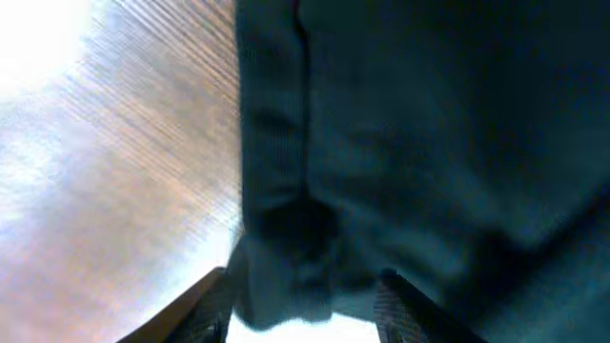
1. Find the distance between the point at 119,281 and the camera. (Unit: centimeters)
Around 13.9 centimeters.
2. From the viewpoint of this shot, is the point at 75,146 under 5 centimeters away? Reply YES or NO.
NO
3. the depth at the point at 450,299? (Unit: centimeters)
That's 12.5 centimeters.
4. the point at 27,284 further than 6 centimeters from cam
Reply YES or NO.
YES
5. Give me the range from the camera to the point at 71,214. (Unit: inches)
Around 4.7 inches.
